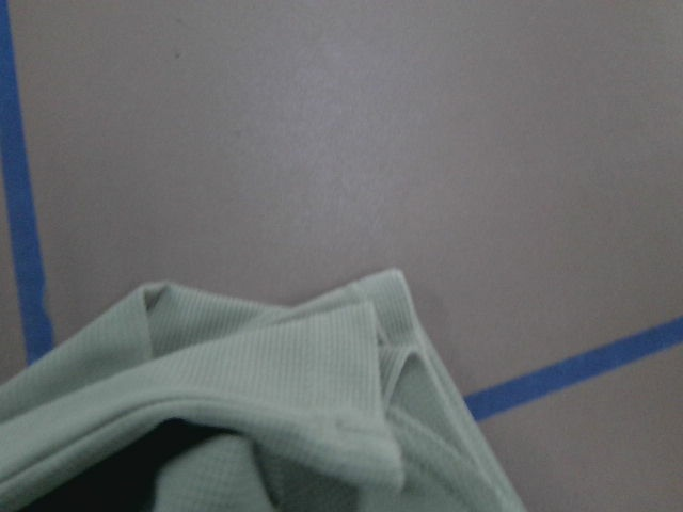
Measured from the camera, point 345,42 is twenty-four centimetres away.
Between point 65,417 and point 2,204, the one that comes first in depth is point 65,417.
Point 508,382 sits nineteen centimetres from the camera.
Measured in 3D, the distance from point 2,204 to point 406,290 is sixteen centimetres.
Along the camera's viewing axis, point 406,290 is nineteen centimetres out.
The range offset of point 1,150 beyond point 58,392 is three centimetres.
In the real scene, point 58,392 and point 65,417 are separated by one centimetre, point to point.
